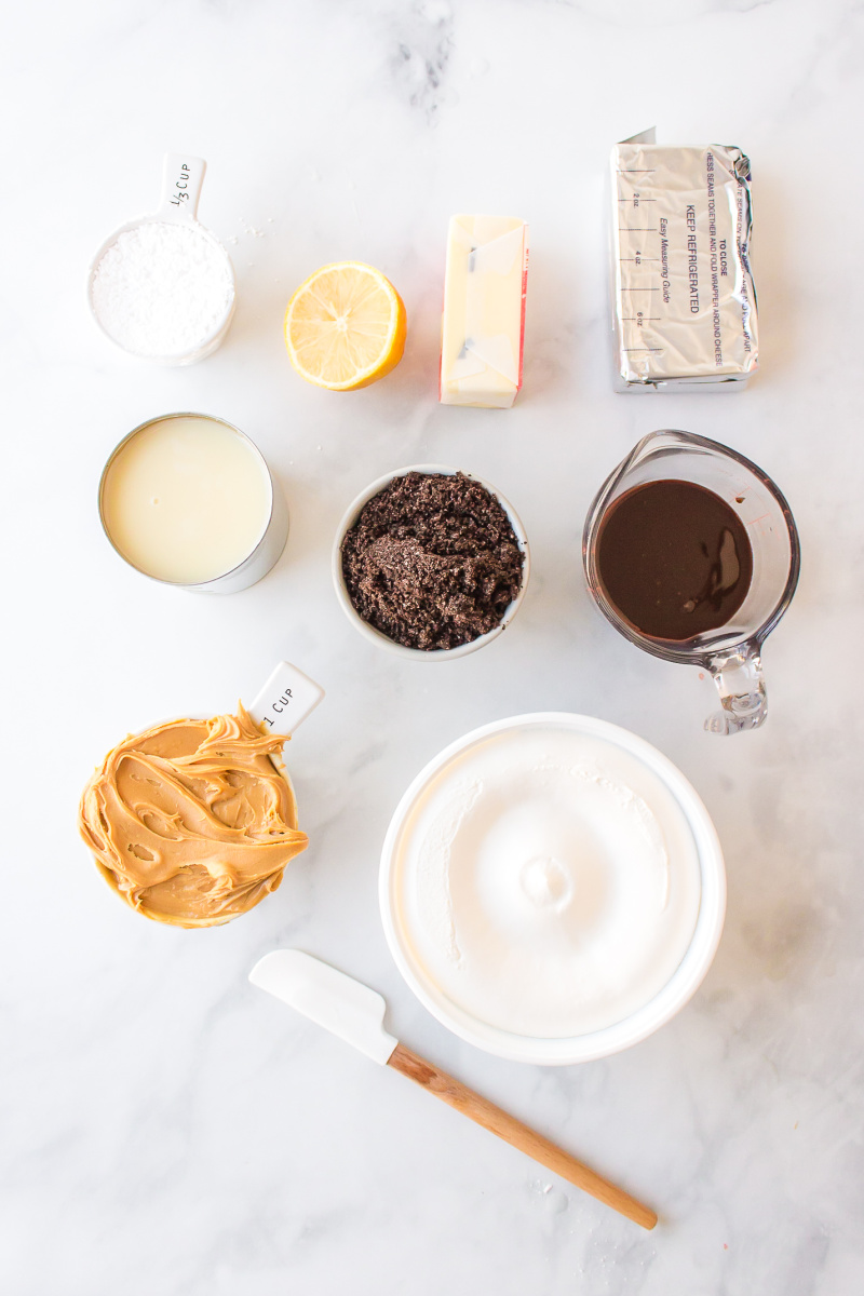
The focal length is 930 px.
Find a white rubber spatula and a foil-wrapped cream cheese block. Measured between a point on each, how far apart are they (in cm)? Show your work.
White rubber spatula: pixel (374, 1039), depth ≈ 40.7 cm
Foil-wrapped cream cheese block: pixel (682, 266), depth ≈ 40.0 cm
Gap in the image plane ≈ 36.1 cm
Depth gap = 40.7 − 40.0 = 0.7 cm
Total distance = √(gap in the image plane² + depth gap²) = √(36.1² + 0.7²) = 36.1 cm
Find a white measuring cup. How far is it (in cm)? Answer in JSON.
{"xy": [268, 718], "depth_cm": 38.4}
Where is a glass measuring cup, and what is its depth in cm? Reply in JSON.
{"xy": [760, 592], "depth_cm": 38.2}
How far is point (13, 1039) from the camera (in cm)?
42.5
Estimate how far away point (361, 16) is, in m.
0.422
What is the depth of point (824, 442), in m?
0.421
